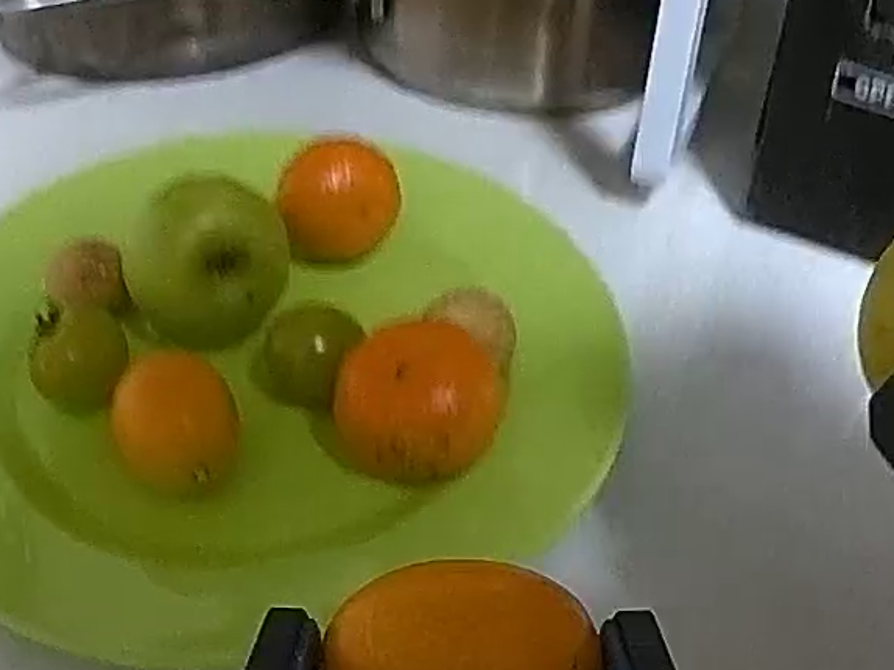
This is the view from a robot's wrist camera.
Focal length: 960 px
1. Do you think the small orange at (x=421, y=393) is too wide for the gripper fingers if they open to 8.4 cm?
no
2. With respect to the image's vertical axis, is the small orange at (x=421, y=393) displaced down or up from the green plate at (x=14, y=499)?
up
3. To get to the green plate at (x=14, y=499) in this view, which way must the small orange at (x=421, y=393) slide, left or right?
left
